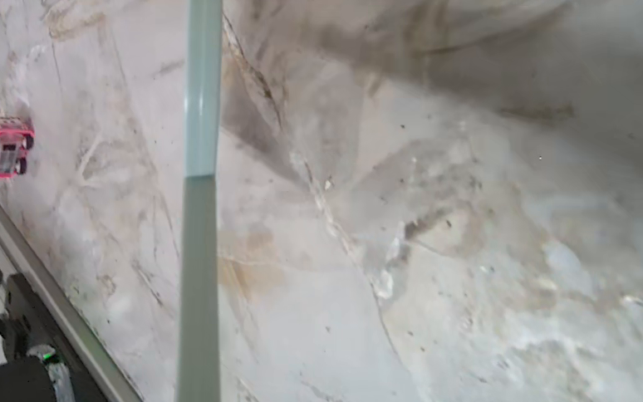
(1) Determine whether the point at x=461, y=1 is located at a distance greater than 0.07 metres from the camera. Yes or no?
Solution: yes
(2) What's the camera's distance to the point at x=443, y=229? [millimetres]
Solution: approximately 179 millimetres
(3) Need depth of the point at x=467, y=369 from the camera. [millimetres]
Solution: approximately 180 millimetres
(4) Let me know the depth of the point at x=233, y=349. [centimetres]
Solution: approximately 25 centimetres
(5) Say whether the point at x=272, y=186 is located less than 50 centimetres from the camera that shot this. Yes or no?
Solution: yes
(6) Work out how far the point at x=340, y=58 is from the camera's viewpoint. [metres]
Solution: approximately 0.19 metres
